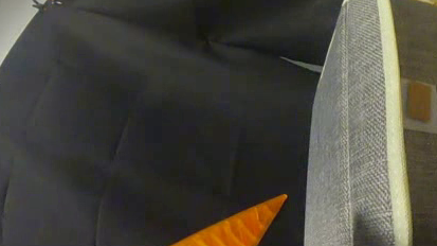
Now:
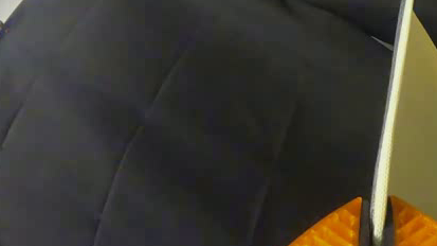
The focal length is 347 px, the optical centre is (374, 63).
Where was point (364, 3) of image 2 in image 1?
[277, 34]
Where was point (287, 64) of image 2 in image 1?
[220, 103]
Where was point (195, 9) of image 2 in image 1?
[132, 68]
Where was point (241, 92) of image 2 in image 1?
[185, 136]
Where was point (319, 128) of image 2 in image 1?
[261, 157]
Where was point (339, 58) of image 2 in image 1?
[267, 89]
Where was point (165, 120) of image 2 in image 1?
[126, 171]
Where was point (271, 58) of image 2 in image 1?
[205, 101]
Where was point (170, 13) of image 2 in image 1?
[112, 76]
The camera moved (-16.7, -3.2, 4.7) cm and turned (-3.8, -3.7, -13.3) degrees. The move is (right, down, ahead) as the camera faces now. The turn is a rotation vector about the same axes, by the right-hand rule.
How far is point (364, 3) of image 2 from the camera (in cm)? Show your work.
Match in image 1: (277, 34)
Lens distortion: too large to triangulate
Depth by eye ≈ 107.8 cm
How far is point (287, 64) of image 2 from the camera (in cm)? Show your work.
Match in image 1: (220, 103)
Lens distortion: too large to triangulate
Depth by eye ≈ 95.4 cm
